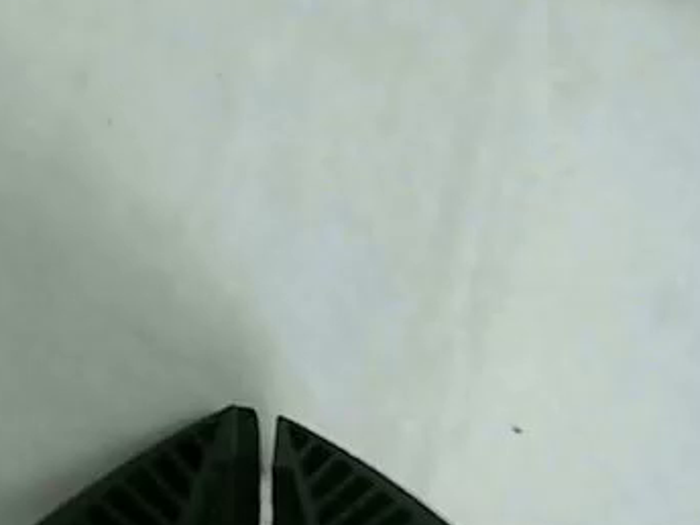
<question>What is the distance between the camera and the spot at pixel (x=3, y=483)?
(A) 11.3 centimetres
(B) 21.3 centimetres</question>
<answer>A</answer>
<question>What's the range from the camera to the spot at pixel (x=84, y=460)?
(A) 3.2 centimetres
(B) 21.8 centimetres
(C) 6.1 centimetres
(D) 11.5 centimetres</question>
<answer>D</answer>
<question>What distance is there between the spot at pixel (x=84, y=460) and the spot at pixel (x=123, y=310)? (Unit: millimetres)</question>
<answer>20 millimetres</answer>
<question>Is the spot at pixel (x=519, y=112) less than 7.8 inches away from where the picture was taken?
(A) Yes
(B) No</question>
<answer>A</answer>
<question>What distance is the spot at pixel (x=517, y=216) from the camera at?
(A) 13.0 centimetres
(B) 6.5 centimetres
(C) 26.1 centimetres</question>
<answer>A</answer>
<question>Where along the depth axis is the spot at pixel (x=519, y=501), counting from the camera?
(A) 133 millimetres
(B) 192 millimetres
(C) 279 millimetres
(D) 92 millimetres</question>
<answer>A</answer>
